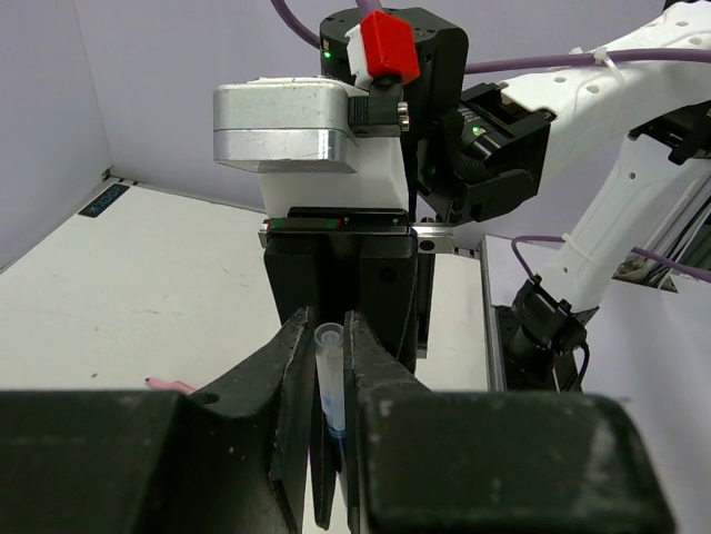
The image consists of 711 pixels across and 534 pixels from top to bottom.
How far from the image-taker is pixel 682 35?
0.967ft

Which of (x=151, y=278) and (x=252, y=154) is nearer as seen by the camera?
(x=252, y=154)

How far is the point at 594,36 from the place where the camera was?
593mm

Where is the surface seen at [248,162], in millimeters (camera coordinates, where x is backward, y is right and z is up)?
(-135, -31, 34)

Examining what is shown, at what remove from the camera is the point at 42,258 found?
2.132 ft

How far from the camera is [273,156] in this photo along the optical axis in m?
0.129

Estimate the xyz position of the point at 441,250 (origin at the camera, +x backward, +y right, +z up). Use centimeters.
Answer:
(-17.8, 3.8, 0.8)

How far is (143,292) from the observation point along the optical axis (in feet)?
2.060

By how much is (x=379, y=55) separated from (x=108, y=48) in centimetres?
78.0

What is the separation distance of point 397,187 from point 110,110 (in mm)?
813

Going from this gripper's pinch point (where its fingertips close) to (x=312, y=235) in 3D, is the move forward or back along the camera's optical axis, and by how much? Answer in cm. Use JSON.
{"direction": "forward", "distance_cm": 2.1}

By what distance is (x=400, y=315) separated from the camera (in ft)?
0.559

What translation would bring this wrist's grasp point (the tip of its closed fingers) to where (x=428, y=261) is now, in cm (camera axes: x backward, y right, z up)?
(-4.2, 4.1, 2.1)

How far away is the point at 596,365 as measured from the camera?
63.5 cm

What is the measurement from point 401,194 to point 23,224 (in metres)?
0.733

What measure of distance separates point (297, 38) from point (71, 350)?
54.3 centimetres

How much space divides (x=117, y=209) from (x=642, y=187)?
77.0cm

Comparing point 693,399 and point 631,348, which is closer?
point 693,399

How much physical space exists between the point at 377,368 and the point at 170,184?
0.880 metres

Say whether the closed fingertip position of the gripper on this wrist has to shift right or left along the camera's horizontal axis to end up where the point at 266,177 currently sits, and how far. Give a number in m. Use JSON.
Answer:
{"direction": "left", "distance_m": 0.027}

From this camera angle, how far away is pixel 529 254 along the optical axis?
809 millimetres

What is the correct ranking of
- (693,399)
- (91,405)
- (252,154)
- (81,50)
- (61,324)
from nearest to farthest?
(91,405) → (252,154) → (61,324) → (693,399) → (81,50)

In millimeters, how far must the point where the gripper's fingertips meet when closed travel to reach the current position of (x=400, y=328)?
36

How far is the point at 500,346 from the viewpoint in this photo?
617 mm

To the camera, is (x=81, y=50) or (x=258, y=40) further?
(x=81, y=50)

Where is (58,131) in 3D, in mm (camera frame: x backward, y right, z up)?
(-711, -476, 229)

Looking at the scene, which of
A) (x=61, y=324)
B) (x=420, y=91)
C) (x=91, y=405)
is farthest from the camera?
(x=61, y=324)
